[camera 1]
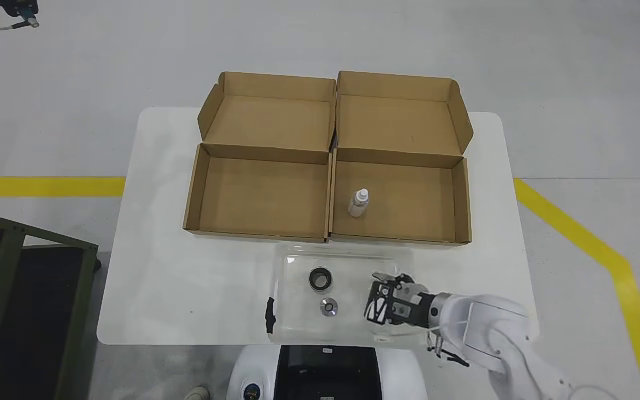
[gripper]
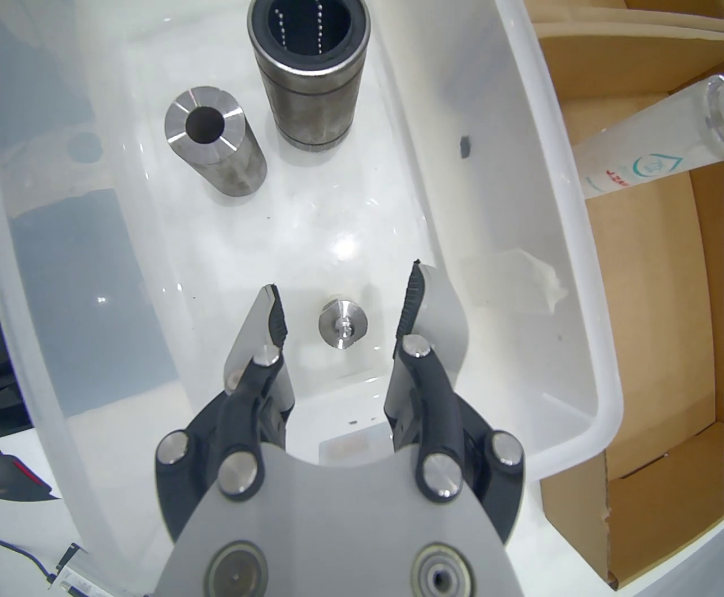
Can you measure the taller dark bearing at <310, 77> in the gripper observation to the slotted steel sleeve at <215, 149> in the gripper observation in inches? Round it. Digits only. 2
